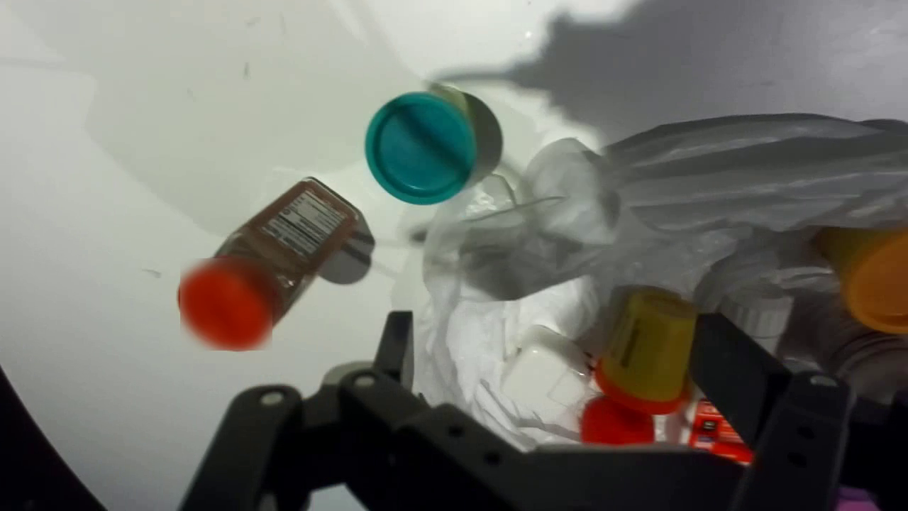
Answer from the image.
The width across the brown bottle @ [241, 289] works out to 0.041 metres.
